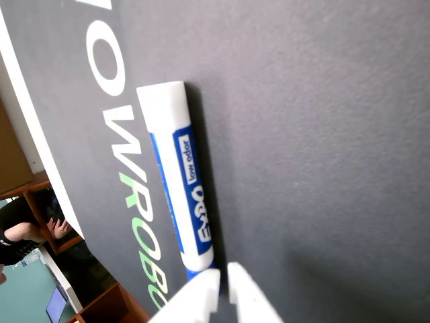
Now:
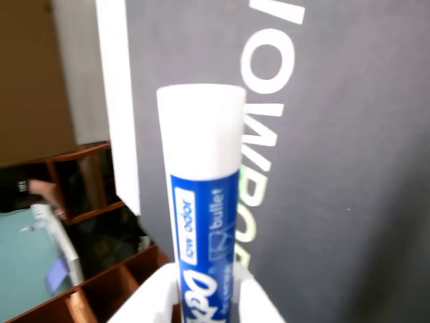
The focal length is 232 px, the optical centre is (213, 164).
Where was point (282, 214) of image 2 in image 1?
[171, 228]
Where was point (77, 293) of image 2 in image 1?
[78, 321]
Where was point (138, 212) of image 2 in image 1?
[83, 237]
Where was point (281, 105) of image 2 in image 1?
[130, 107]
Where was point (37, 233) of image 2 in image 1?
[31, 266]
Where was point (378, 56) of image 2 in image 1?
[177, 32]
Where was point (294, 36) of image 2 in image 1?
[112, 25]
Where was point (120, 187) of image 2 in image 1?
[64, 212]
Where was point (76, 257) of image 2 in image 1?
[69, 286]
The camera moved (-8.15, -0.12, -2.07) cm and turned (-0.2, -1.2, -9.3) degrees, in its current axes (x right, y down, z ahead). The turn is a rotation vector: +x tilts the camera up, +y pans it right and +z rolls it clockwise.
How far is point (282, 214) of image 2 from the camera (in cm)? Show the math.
Match in image 1: (171, 228)
Lens distortion: small
Without the rotation = (171, 228) rotated by (0.2, 1.2, 9.3) degrees = (166, 220)
Parallax in x = 166 - 282 = -116 px
Pixels from centre = 166 - 213 = -47 px
Depth = (focal length * move right - pixels from centre * move ahead) / parallax = (232 * (-8.15) - (-47) * (-2.07)) / (-116) = (-1890.8 - 97.29) / (-116) = -1988.09 / (-116) = 17.1 cm
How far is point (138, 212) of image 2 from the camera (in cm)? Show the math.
Match in image 1: (83, 237)
Lens distortion: small
Without the rotation = (83, 237) rotated by (0.2, 1.2, 9.3) degrees = (80, 214)
Parallax in x = 80 - 138 = -58 px
Pixels from centre = 80 - 213 = -133 px
Depth = (focal length * move right - pixels from centre * move ahead) / parallax = (232 * (-8.15) - (-133) * (-2.07)) / (-58) = (-1890.8 - 275.31) / (-58) = -2166.11 / (-58) = 37.3 cm
